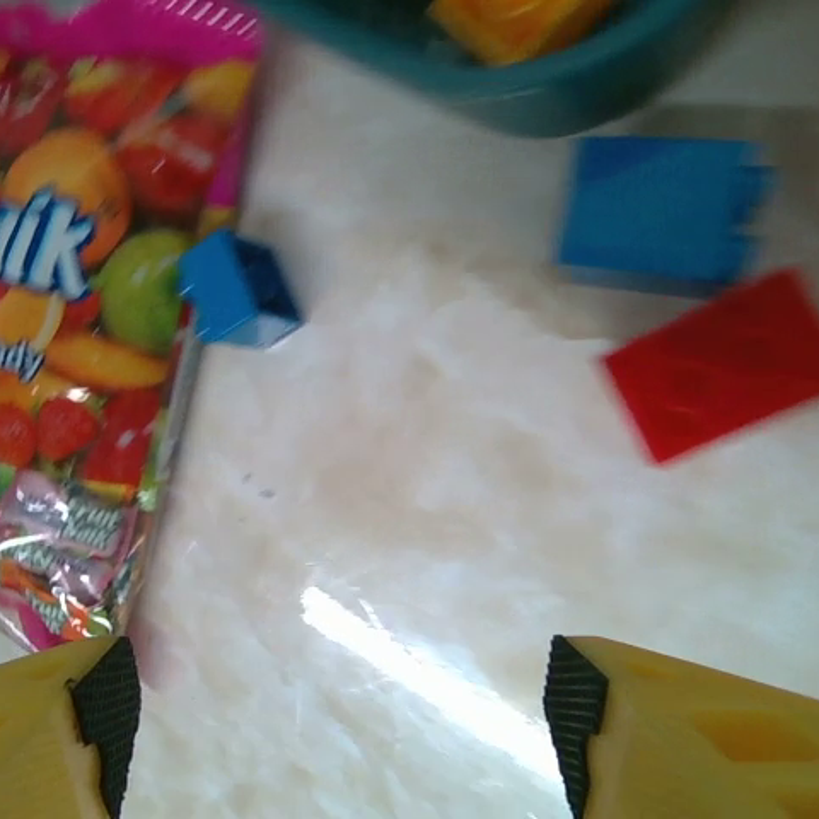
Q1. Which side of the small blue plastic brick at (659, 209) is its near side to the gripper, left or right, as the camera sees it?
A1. left

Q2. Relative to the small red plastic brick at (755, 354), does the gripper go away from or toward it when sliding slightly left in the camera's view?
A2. away from

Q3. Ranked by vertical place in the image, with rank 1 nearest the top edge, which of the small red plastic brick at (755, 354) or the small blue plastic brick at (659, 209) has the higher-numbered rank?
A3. the small red plastic brick

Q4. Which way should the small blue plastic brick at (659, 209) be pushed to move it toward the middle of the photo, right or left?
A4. left

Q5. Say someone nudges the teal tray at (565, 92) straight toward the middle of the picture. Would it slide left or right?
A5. left

